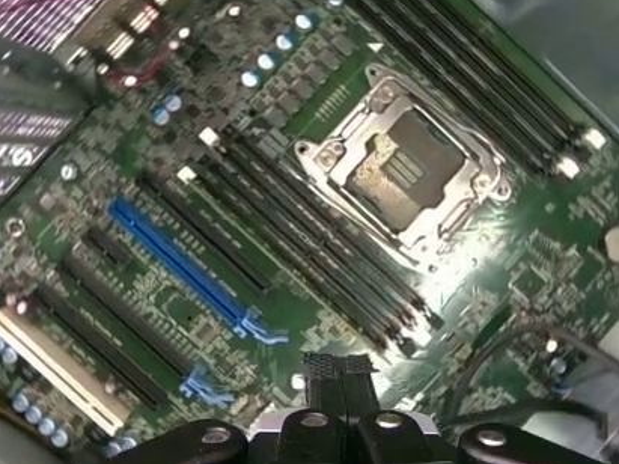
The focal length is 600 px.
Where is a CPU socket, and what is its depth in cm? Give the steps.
Location: (402, 169)
Opposite edges: (348, 114), (464, 223)
Size in pixels = sqrt((464 - 348)^2 + (223 - 114)^2) = 159 px
Real size ≈ 8.5 cm
Distance = focal length * real size / size in pixels = 600 * 8.5 / 159 = 32.1 cm
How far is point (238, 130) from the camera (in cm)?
30.6
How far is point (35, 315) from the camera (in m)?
0.310
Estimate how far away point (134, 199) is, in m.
0.314
